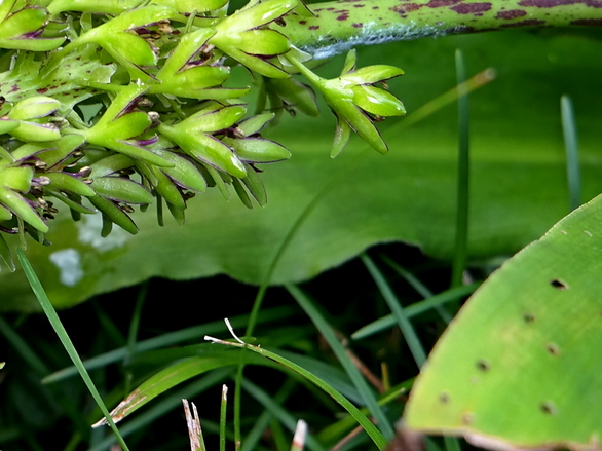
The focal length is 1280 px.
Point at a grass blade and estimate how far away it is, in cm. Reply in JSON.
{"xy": [462, 176], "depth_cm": 39.9}
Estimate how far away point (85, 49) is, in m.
0.318
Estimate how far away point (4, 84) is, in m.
0.314
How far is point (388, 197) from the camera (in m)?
0.430
